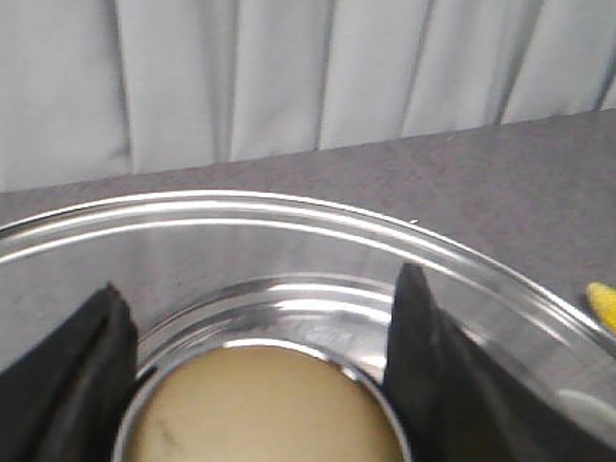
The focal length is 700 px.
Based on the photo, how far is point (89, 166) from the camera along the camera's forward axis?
0.627 meters

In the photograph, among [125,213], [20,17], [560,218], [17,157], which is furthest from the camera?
[560,218]

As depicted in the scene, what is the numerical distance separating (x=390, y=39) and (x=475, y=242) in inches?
7.98

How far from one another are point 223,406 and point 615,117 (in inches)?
32.60

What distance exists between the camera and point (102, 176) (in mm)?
639

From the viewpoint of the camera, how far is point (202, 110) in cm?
62.8

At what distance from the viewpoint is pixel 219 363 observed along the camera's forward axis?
4.15 inches

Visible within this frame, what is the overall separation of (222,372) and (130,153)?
55.9cm

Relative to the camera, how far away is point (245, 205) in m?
0.211

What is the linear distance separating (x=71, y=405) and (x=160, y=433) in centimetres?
1.3

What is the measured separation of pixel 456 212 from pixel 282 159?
175mm

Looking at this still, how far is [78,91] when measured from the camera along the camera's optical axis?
1.871 feet

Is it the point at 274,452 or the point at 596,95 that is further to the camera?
the point at 596,95

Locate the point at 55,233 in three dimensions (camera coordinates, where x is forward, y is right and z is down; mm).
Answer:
(187, -68, 1)

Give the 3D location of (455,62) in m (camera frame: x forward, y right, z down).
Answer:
(0.708, 0.148, -0.169)

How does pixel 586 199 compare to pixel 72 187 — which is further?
pixel 586 199

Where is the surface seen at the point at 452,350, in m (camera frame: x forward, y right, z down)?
(0.102, 0.020, 0.017)

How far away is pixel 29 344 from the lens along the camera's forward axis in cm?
43.1

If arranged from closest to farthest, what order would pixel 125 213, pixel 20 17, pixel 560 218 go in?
pixel 125 213
pixel 20 17
pixel 560 218

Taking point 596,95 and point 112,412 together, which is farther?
point 596,95

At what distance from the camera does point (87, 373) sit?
0.309 feet

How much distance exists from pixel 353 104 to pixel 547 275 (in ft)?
0.790

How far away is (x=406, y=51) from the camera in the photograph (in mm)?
672
